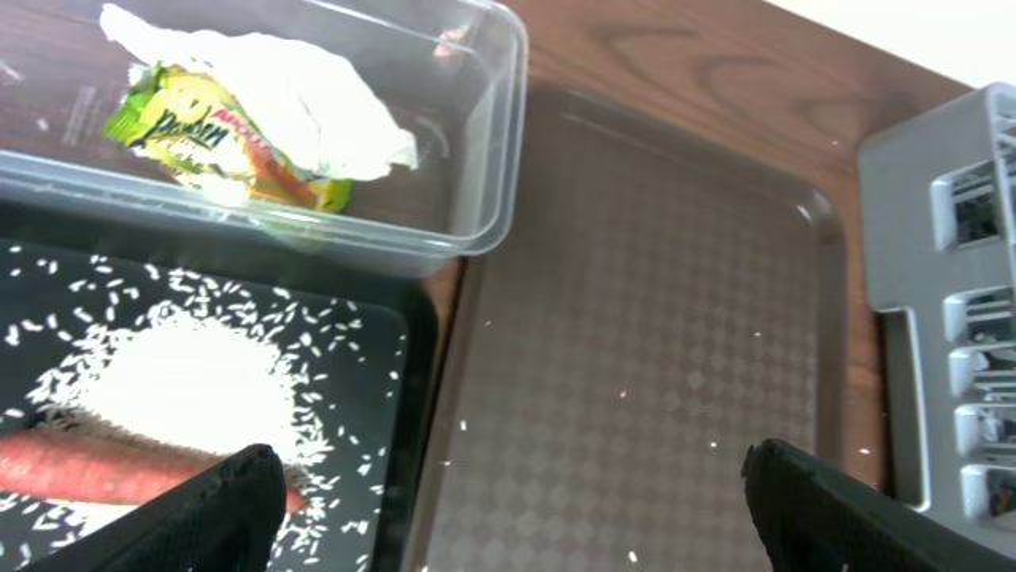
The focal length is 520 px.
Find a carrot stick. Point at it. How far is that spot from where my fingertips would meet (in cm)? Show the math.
Where the fingertips would meet: at (506, 470), depth ≈ 9.5 cm
Carrot stick: at (96, 469), depth ≈ 22.2 cm
Ahead = object depth - fingertip depth = 22.2 - 9.5 = 12.7 cm
Right of the fingertips ≈ -18.0 cm
Down from the fingertips ≈ 4.5 cm
Total distance = √(ahead² + right² + down²) = √(12.7² + (-18.0)² + 4.5²) = 22.5 cm
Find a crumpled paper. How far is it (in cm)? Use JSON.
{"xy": [272, 105], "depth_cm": 25.7}
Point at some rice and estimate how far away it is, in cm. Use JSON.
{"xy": [175, 375], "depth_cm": 26.1}
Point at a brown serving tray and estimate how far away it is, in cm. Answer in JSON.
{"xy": [667, 316], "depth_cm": 36.4}
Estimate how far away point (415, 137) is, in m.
0.333
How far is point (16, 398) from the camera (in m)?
0.239
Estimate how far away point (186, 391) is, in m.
0.261
